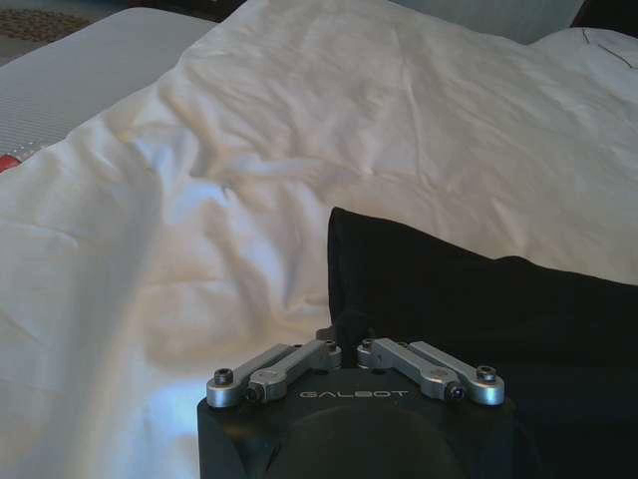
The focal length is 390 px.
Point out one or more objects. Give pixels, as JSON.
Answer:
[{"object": "dark hem", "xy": [341, 330]}]

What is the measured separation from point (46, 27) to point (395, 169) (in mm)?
2659

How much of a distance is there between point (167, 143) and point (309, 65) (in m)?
0.39

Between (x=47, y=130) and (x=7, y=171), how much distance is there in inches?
18.44

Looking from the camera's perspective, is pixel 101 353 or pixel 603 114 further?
pixel 603 114

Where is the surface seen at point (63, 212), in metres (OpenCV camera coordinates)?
(-0.195, -0.024, 0.294)

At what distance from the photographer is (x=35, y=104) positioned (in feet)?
2.51

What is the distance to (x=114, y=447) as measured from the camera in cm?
20.9

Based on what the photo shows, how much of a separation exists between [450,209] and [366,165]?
0.372 ft

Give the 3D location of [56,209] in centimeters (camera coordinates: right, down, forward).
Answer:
(-19.9, -2.7, 29.3)

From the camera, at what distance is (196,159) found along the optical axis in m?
0.41

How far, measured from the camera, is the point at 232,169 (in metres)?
0.42

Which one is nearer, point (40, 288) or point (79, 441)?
point (79, 441)

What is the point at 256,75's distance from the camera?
0.59m

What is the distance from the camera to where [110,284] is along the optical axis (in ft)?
0.91

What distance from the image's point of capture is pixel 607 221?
521 millimetres

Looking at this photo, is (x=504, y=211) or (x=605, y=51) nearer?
(x=504, y=211)

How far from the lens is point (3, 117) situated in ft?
2.32
